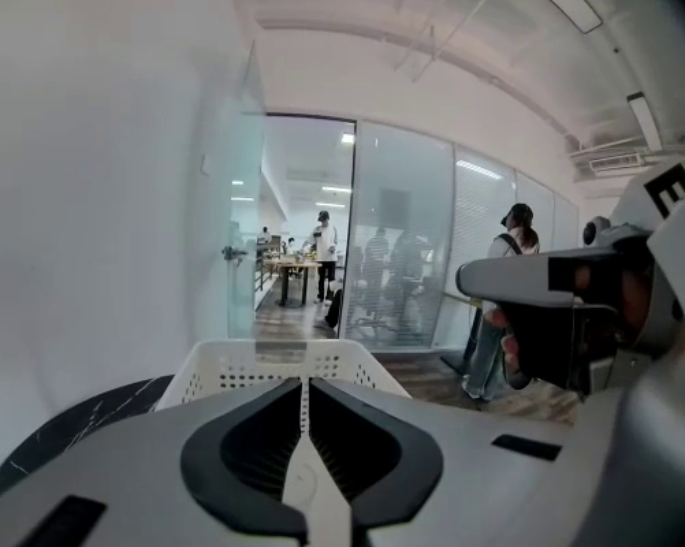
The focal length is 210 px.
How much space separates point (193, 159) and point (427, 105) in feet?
7.799

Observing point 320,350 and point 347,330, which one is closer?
point 320,350

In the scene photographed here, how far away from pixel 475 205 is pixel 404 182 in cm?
93.4

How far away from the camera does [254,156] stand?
60.00 inches

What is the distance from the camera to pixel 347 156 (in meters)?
2.118

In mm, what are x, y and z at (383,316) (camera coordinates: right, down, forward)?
(436, 450, 2158)

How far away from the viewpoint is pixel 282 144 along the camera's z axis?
2.124 metres

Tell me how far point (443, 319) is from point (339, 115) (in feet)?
7.998

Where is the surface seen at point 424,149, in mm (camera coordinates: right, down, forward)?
(886, -1276, 1950)

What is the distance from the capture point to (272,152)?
2.183m

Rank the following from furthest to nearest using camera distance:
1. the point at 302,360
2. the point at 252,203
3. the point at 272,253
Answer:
the point at 272,253 → the point at 252,203 → the point at 302,360

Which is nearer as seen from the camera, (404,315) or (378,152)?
(378,152)

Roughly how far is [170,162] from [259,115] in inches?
52.84

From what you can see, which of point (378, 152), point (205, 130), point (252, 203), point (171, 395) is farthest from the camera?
point (378, 152)

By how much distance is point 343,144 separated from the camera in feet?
6.840

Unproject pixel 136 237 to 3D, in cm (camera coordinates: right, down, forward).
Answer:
(-59.7, -11.2, 41.9)

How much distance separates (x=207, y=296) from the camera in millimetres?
938

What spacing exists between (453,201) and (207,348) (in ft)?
8.162

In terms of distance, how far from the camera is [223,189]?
1.036 m

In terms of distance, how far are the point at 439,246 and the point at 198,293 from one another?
2.204 meters

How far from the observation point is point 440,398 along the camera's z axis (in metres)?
1.570

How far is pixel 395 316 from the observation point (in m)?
2.191

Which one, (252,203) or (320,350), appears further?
(252,203)
